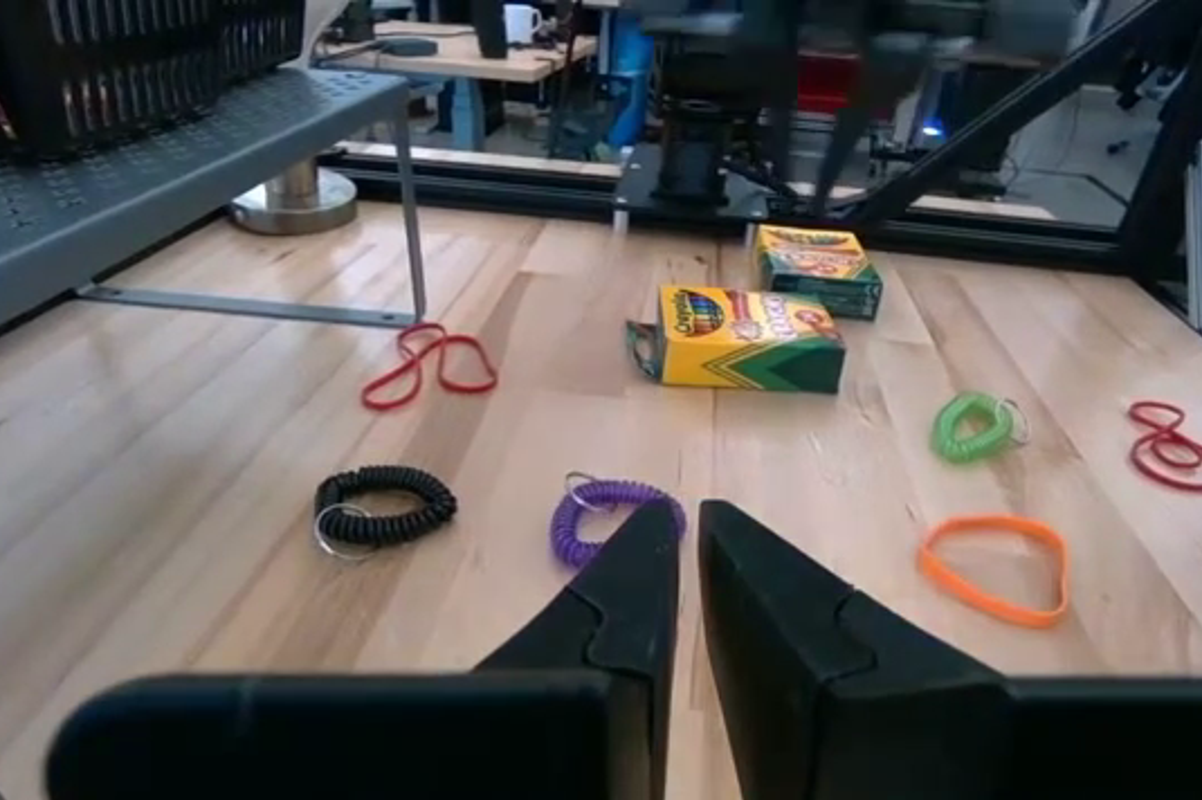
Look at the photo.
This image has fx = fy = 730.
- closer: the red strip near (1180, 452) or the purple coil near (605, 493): The purple coil
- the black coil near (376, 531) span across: 5.5 cm
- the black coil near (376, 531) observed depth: 27.4 cm
